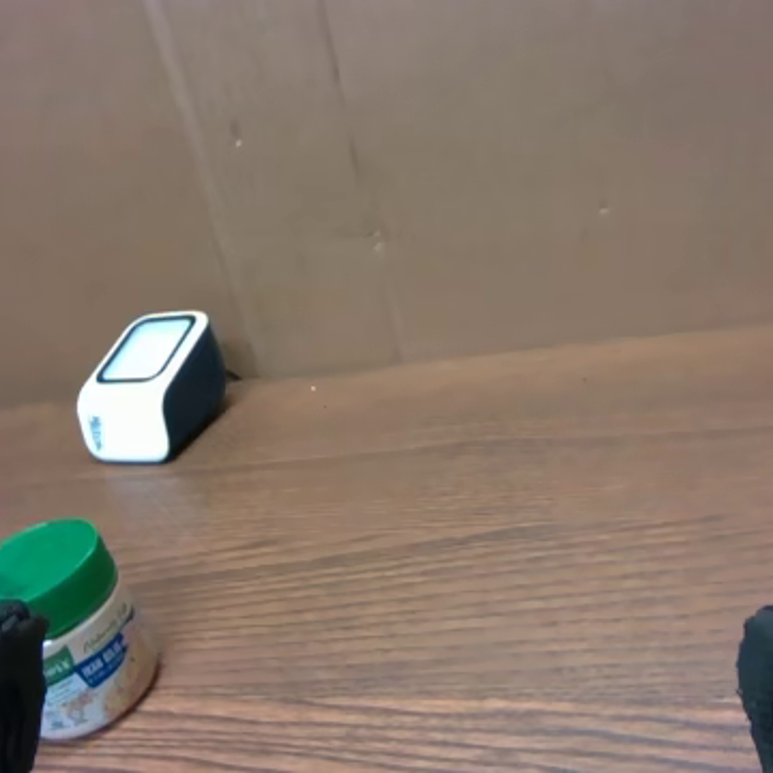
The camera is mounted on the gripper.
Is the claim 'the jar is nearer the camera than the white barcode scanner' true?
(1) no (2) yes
2
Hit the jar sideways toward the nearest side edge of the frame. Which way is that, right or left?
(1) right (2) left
2
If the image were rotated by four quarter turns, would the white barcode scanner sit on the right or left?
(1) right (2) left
2
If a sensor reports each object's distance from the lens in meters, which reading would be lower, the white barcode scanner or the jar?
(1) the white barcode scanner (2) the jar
2
